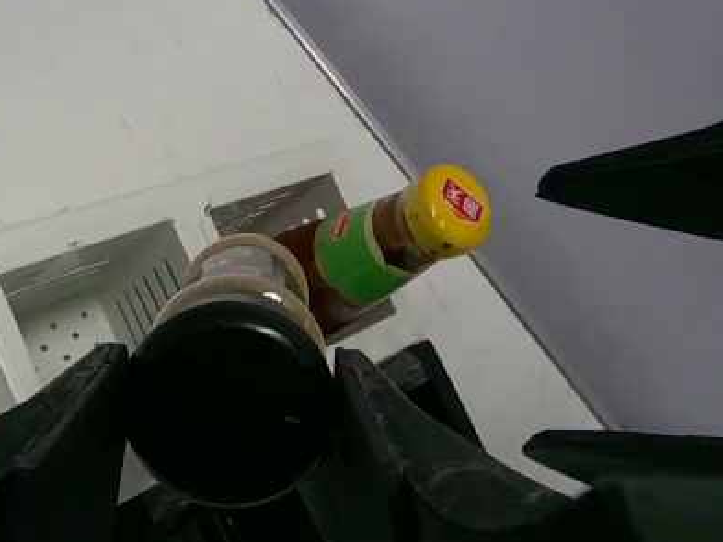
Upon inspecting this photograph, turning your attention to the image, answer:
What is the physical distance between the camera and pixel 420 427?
10.1 centimetres

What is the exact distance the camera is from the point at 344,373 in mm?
130

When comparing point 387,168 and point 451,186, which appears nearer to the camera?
point 451,186

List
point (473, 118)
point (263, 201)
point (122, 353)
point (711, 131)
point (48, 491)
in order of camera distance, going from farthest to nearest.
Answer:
point (473, 118) > point (263, 201) > point (711, 131) > point (122, 353) > point (48, 491)

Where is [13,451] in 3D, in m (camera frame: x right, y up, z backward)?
(-0.043, -0.022, -0.084)

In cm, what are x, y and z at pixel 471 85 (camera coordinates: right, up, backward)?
(8.3, 14.3, -57.4)

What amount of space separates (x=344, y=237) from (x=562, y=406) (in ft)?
1.23

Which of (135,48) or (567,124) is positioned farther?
(567,124)

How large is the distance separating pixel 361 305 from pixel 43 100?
0.25 metres

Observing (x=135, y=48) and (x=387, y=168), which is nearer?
(x=135, y=48)

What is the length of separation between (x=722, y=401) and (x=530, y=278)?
17.7 centimetres

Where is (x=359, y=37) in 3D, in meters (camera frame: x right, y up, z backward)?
(-0.003, 0.191, -0.599)

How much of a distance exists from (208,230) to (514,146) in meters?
0.35

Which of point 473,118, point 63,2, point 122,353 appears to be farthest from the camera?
point 473,118

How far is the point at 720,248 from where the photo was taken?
21.81 inches

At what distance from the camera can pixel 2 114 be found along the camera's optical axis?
390mm

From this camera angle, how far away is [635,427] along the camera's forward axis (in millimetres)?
684

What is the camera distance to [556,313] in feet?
2.15

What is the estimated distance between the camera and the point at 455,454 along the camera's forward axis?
0.09 metres

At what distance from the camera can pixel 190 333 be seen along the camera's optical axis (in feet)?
0.43

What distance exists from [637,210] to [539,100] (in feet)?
1.10

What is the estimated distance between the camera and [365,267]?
28.6cm

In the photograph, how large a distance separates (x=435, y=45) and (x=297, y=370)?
1.577ft
